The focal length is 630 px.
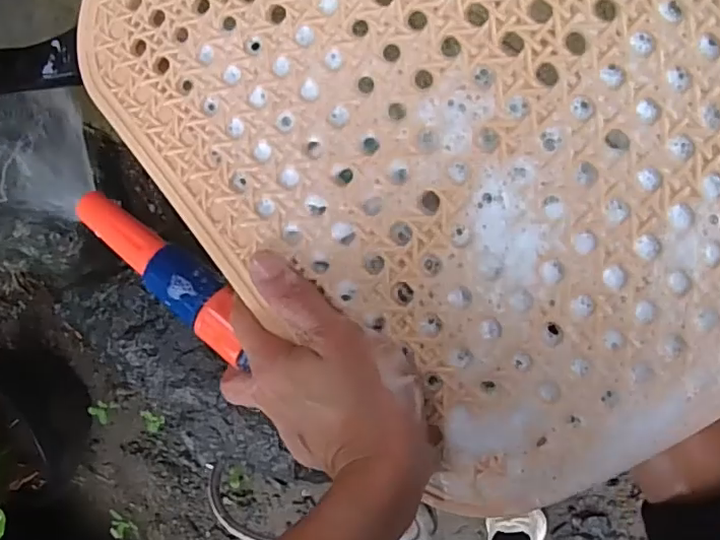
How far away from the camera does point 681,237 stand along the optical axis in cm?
21.5

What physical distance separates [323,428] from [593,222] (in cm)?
13.9

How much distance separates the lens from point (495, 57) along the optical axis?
0.23 m

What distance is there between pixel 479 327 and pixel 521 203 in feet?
0.18

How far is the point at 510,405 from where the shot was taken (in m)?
0.26

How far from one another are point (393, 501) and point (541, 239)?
4.73 inches

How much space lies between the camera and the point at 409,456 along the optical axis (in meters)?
0.24

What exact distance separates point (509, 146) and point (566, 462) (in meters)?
0.14

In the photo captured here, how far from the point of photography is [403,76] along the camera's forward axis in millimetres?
254

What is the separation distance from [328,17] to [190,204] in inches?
4.43

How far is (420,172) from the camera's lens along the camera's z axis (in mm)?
258

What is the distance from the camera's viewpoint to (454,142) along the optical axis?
25.0cm

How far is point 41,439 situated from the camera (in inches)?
42.39

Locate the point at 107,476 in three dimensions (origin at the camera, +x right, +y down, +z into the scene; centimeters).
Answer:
(-59.8, 48.0, 133.3)

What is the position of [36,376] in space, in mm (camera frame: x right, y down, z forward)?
(-615, 188, 1066)

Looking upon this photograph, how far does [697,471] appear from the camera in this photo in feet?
0.86

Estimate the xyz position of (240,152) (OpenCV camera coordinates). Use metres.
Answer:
(-0.055, -0.056, 0.286)
